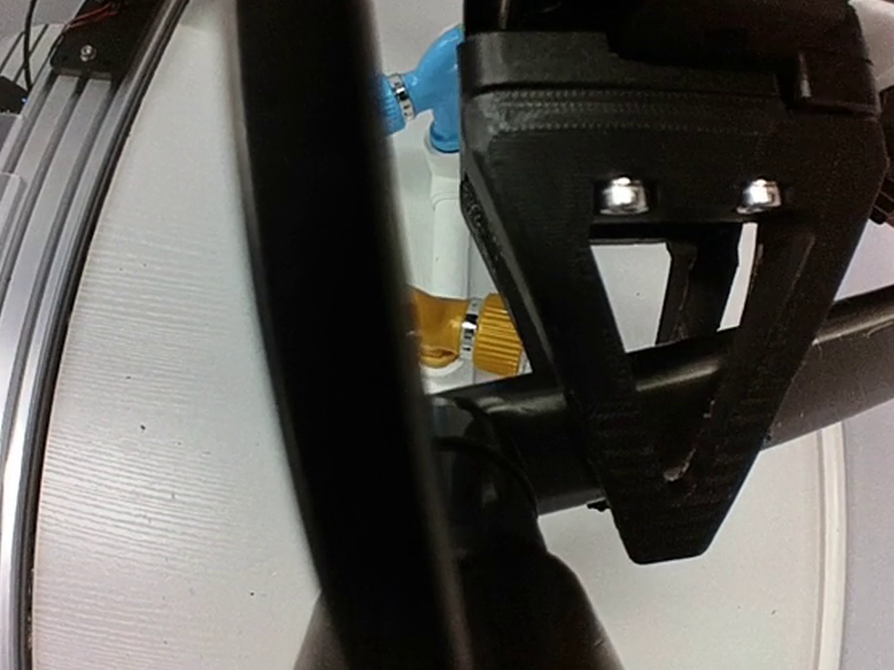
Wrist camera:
1. For this frame, decide whether the end effector is aligned with the dark rod at pixel x=862, y=339 to within 40mm.
no
2. What is the projected distance from the fingertips to the dark rod at pixel x=862, y=339 along the approach direction? I need it in millimetres. Tell me briefly.
That'd be 20mm.
